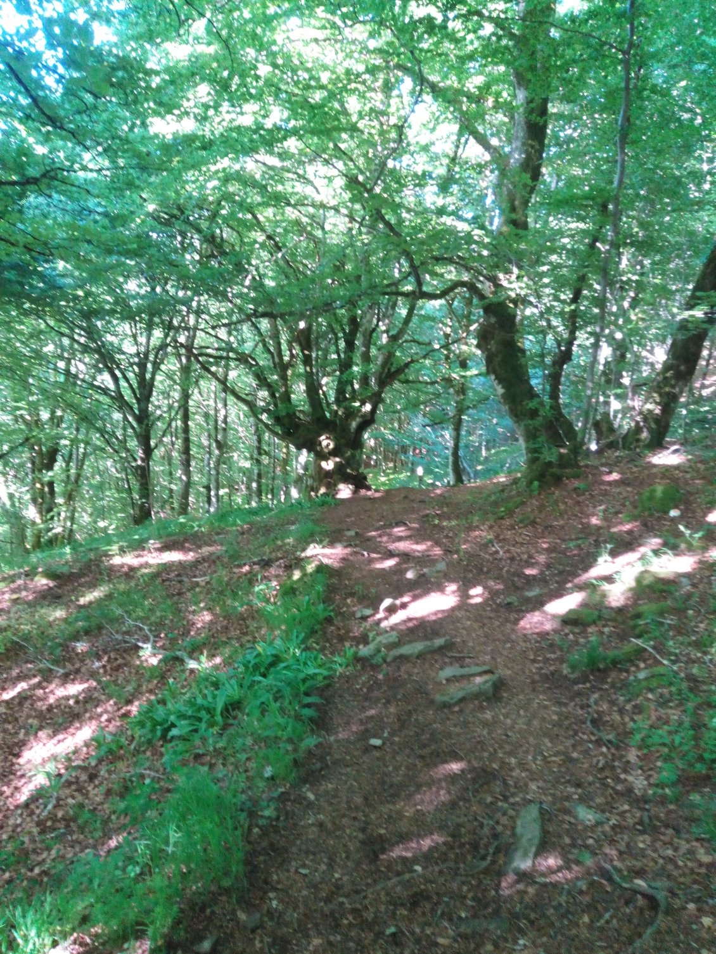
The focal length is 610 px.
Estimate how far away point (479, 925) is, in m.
2.79
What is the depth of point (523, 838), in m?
3.17
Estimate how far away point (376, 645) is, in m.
5.27
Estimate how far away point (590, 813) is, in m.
3.31
